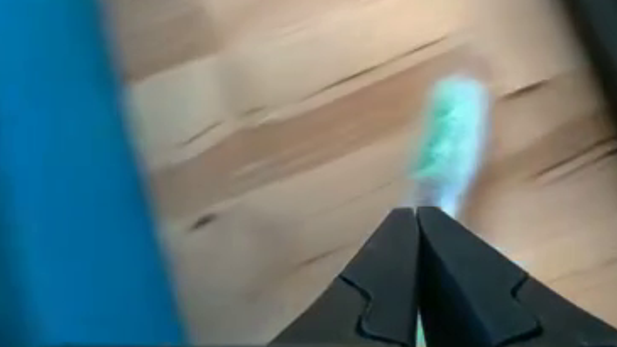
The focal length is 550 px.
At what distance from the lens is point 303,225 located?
160 mm

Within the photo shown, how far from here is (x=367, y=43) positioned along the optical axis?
0.160 metres

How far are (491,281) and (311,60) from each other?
10.6 cm

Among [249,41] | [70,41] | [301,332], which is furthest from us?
[249,41]

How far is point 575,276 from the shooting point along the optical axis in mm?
145

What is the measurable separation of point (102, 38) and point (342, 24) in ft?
0.240

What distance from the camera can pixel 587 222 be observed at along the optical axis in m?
0.146

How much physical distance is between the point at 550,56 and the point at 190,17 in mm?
109

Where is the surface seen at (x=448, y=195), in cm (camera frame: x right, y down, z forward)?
(3.8, 0.6, 14.7)

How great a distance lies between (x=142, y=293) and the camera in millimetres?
139

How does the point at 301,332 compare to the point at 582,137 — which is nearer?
the point at 301,332

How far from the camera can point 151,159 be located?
16.9 cm

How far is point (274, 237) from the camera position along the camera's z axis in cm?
16.2

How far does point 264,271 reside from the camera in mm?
162

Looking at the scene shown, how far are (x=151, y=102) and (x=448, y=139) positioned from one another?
0.090 meters

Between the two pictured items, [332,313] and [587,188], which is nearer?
[332,313]

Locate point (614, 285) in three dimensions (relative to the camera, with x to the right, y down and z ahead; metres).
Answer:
(0.084, 0.031, 0.143)

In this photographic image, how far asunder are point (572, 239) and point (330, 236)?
0.068m

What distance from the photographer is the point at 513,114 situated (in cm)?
15.1

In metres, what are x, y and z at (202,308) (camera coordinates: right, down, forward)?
(-0.030, 0.038, 0.164)

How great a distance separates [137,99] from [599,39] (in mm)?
134

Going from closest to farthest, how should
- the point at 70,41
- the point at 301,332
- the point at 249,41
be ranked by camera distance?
the point at 301,332, the point at 70,41, the point at 249,41

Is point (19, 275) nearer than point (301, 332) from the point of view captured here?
No
